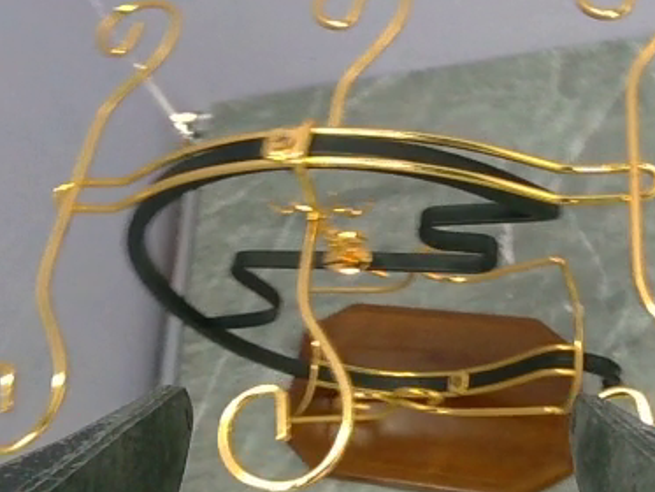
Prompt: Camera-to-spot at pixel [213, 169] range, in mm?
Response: Around 287 mm

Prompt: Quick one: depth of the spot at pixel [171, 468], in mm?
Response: Around 137 mm

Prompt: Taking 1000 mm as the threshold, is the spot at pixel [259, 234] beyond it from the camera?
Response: No

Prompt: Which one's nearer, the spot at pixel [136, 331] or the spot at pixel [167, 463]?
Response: The spot at pixel [167, 463]

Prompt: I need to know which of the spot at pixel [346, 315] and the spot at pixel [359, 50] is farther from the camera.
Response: The spot at pixel [359, 50]

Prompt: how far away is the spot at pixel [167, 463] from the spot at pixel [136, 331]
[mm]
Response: Around 470 mm

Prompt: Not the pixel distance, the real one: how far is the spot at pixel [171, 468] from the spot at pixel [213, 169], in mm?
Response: Around 168 mm

